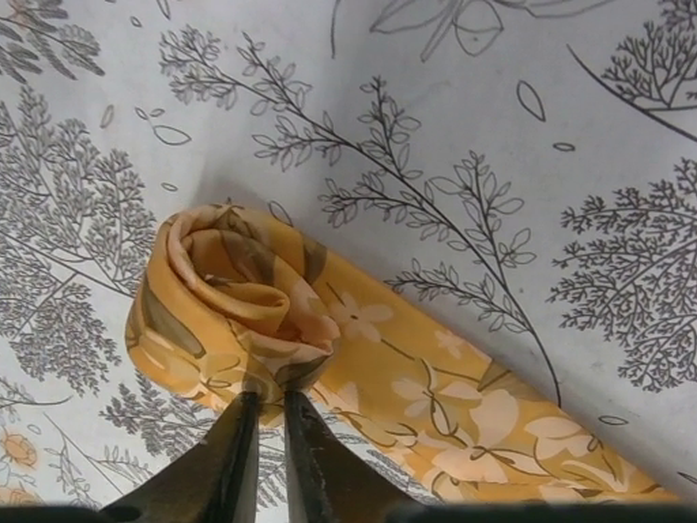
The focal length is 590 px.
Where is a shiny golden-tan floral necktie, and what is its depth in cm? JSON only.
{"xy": [262, 316], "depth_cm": 13.0}
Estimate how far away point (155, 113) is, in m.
0.154
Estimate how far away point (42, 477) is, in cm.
25.8
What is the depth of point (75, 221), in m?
0.183
